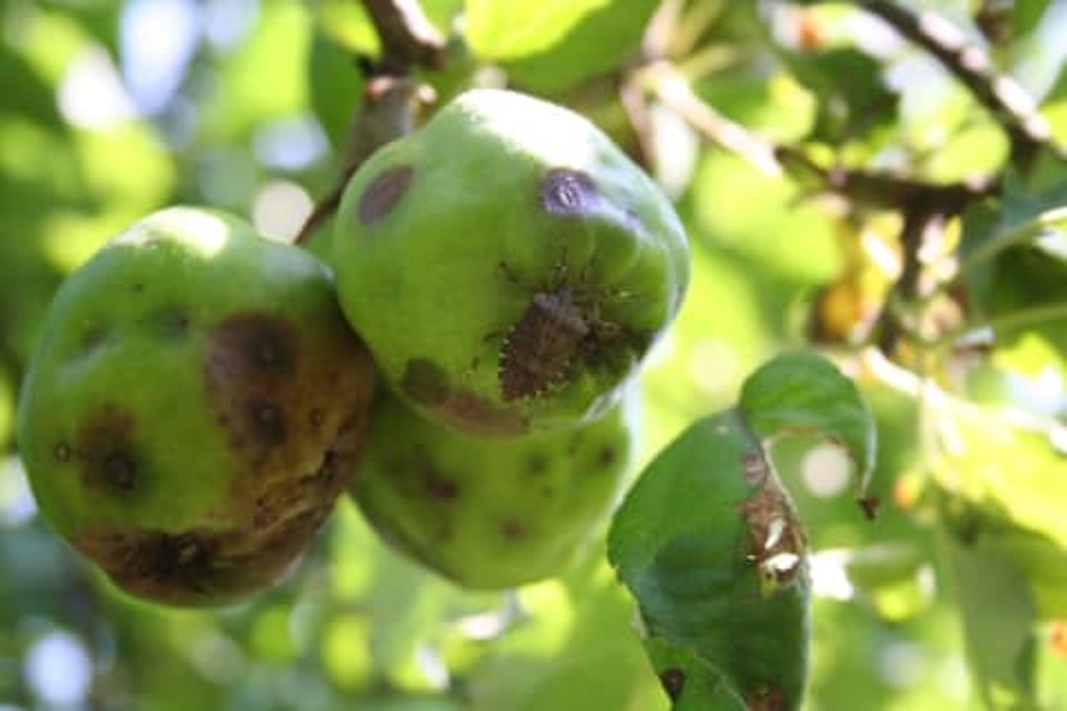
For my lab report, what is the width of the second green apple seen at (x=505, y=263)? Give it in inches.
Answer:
Probably around 1.4 inches.
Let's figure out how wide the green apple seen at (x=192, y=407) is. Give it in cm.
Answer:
Around 4.1 centimeters, I'd say.
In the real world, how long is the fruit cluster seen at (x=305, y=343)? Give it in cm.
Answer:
It's about 7.4 centimeters long.
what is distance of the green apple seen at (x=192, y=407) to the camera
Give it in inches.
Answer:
Maybe 11.2 inches.
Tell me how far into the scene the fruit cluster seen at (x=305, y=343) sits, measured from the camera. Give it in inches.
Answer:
I'd say 11.5 inches.
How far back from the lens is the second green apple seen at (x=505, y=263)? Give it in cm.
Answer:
I'd estimate 27.1 centimeters.
